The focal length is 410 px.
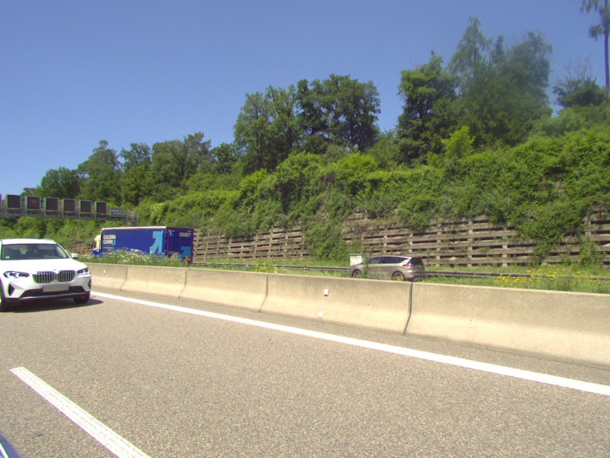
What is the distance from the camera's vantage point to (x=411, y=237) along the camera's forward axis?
3217 centimetres

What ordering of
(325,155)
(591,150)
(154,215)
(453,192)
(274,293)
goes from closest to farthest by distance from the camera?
(274,293) → (591,150) → (453,192) → (154,215) → (325,155)

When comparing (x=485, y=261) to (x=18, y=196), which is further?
(x=18, y=196)

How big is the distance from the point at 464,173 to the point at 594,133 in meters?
8.42

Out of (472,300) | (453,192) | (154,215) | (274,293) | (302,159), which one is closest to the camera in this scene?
(472,300)

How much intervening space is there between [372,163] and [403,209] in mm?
6398

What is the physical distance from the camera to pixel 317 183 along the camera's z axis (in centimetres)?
4101

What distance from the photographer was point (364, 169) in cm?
3745

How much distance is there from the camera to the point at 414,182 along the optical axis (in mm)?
33592

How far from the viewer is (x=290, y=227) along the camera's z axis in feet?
138

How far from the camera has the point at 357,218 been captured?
121 feet

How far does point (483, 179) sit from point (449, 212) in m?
3.21

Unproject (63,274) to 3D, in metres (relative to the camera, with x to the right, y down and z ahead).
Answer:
(-6.56, 1.21, 11.55)

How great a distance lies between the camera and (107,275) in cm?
1479

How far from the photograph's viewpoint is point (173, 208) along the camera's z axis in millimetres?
58930

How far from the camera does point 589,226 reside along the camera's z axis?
2382 centimetres

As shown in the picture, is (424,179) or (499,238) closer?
(499,238)

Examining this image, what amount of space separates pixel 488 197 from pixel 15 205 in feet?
169

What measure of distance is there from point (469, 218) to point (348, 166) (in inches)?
501

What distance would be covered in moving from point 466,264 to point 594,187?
908 cm

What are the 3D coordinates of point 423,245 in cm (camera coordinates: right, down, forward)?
(911, 123, 3121)

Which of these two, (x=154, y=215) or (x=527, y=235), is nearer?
(x=527, y=235)

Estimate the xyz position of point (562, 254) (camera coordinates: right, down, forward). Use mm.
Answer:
(15695, 1537, 24448)
